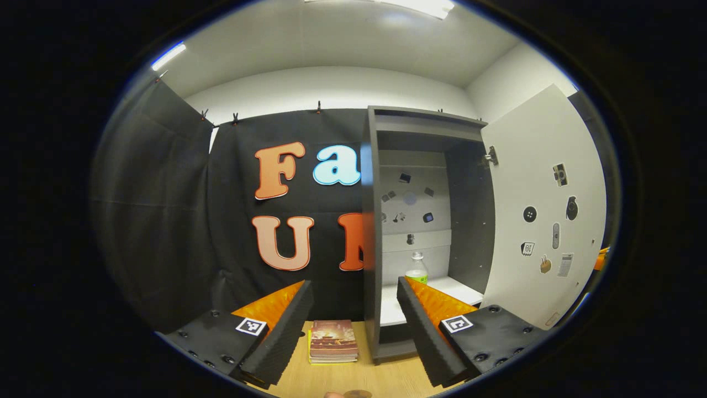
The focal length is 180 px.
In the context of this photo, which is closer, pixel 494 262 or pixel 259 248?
pixel 494 262

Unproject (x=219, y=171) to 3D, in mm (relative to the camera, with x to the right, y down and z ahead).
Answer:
(-780, -197, 810)

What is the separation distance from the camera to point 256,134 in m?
0.888

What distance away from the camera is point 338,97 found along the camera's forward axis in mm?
1468

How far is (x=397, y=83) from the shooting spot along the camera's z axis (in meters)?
1.505

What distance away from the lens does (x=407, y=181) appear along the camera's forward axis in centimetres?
70.5

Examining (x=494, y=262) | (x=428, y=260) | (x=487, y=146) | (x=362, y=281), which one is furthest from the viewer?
(x=362, y=281)

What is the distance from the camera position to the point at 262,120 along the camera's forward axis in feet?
2.960

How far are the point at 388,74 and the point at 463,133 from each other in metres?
1.787

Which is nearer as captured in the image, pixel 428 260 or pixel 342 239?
pixel 428 260

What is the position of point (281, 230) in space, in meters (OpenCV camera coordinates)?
(-0.349, 0.168, 0.821)

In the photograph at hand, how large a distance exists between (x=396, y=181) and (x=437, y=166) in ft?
0.713

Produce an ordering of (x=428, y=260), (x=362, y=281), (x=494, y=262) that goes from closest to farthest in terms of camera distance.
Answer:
(x=494, y=262)
(x=428, y=260)
(x=362, y=281)

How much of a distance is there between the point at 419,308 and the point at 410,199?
63.9 centimetres

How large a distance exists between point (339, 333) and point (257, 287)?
22.34 inches

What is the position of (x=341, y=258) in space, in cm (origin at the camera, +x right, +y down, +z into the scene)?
(-5.1, 31.2, 79.8)

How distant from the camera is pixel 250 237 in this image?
823 mm

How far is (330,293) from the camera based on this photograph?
78.1cm

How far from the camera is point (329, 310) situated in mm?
774

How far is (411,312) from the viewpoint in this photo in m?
0.094

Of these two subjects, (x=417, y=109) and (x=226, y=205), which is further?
(x=226, y=205)

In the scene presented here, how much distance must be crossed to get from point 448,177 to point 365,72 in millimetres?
1816

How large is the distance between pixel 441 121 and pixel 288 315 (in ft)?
1.965
